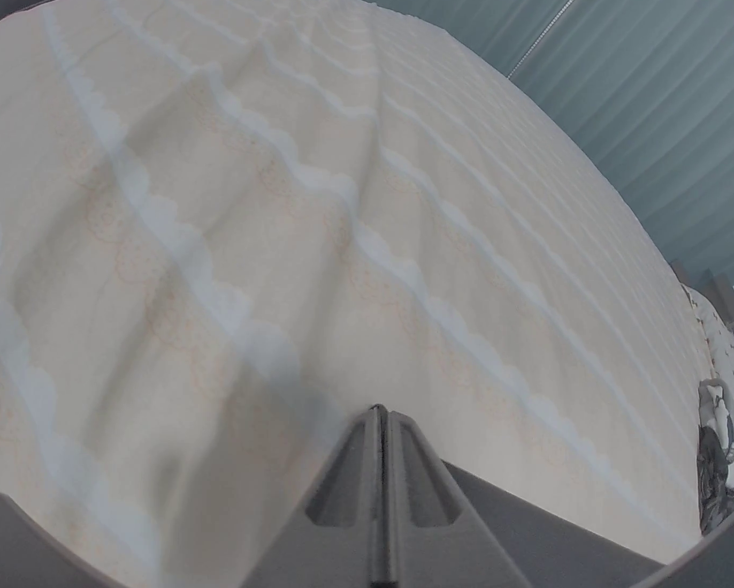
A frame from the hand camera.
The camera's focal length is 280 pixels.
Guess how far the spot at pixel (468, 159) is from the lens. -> 23.8 centimeters
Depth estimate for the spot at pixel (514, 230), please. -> 21.6 centimeters
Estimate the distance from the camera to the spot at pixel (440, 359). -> 13.0 centimeters
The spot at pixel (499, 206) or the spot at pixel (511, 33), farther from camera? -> the spot at pixel (511, 33)
